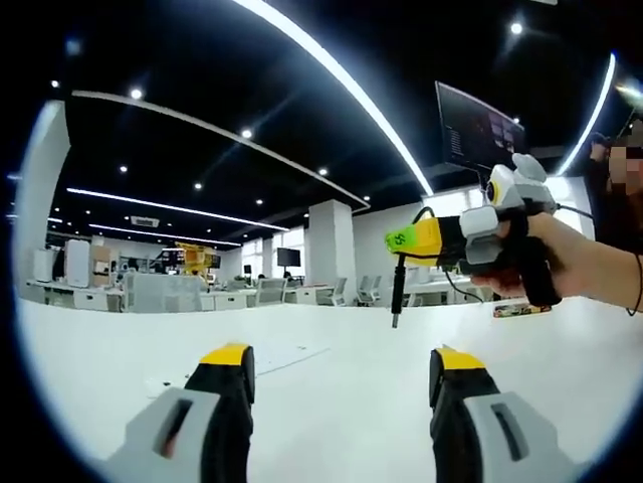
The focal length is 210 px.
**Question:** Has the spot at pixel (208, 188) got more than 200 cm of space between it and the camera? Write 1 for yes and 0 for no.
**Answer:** 1

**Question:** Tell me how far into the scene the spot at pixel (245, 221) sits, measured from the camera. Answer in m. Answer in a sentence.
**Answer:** The estimated depth of the spot at pixel (245, 221) from the camera is 5.383 m.

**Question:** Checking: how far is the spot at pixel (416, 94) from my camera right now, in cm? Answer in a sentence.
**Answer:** The distance from the camera to the spot at pixel (416, 94) is 199.5 cm.

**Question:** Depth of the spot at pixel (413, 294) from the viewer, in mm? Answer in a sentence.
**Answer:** The depth of the spot at pixel (413, 294) is 2041 mm.

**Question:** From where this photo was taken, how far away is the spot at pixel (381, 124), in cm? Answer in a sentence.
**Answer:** Measured from the camera, the spot at pixel (381, 124) is 216.1 cm away.

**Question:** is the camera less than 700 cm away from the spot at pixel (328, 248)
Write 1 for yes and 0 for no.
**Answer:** 1

